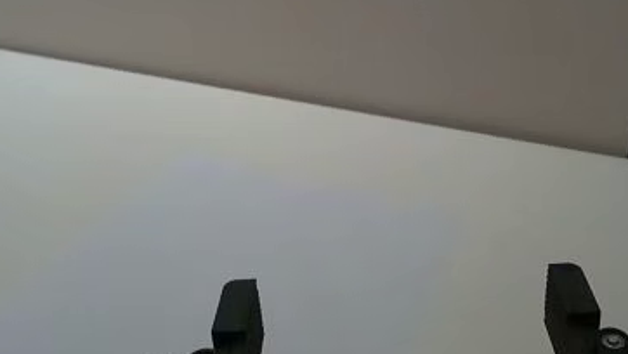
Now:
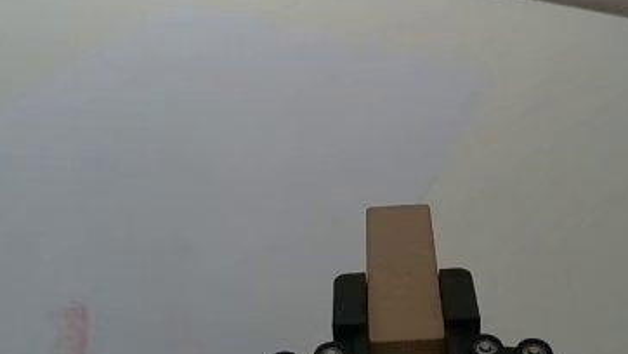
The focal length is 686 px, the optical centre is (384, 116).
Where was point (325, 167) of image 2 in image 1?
[323, 313]
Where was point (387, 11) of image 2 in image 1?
[370, 154]
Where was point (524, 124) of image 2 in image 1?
[492, 261]
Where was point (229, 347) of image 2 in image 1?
out of view
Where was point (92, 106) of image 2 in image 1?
[117, 263]
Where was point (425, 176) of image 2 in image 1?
[409, 316]
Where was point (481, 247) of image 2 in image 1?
out of view
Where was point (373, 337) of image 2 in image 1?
out of view
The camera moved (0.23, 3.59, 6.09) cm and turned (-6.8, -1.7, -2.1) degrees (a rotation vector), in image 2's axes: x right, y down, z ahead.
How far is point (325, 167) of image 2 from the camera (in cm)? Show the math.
In image 1: (323, 313)
Lens distortion: small
Corrected for the turn = (323, 313) rotated by (6.8, 1.7, 2.1) degrees = (339, 225)
Disparity in y = 225 - 167 = 58 px
Pixels from centre = 225 - 116 = 109 px
Depth = (focal length × move down - pixels from centre × move ahead) / disparity = (686 × 3.59 - 109 × 6.09) / 58 = (2462.74 - 663.81) / 58 = 1798.93 / 58 = 31.0 cm
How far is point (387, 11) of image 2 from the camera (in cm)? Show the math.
In image 1: (370, 154)
Lens distortion: small
Corrected for the turn = (370, 154) rotated by (6.8, 1.7, 2.1) degrees = (390, 72)
Disparity in y = 72 - 11 = 61 px
Pixels from centre = 72 - 116 = -44 px
Depth = (focal length × move down - pixels from centre × move ahead) / disparity = (686 × 3.59 - (-44) × 6.09) / 61 = (2462.74 - (-267.96)) / 61 = 2730.7 / 61 = 44.8 cm
